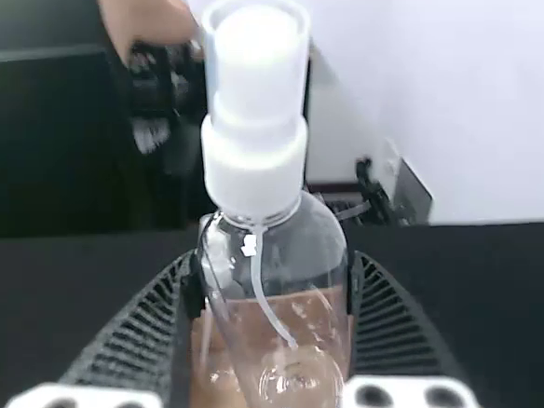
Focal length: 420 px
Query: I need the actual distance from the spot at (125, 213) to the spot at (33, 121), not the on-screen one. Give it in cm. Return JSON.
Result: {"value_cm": 22.5}
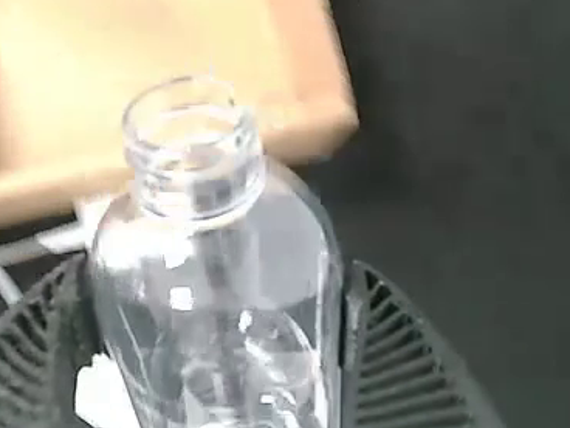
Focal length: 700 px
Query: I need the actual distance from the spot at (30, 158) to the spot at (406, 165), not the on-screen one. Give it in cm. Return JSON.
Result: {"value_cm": 15.8}
